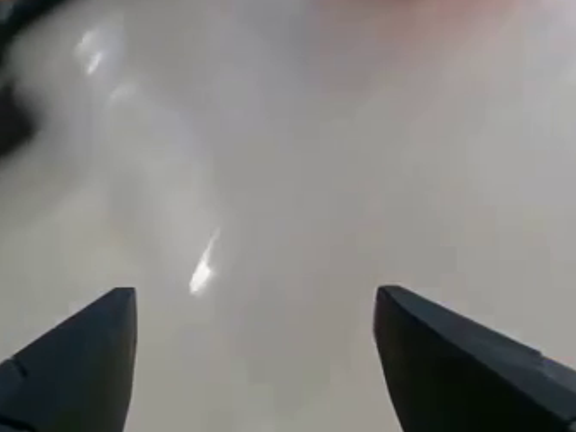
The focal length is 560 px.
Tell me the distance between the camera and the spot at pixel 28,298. About 13.4 inches.
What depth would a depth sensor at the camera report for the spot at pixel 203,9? About 19.2 inches.
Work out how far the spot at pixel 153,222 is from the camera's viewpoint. About 13.7 inches.
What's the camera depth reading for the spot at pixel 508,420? About 2.8 inches.
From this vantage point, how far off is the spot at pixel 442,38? About 14.5 inches.
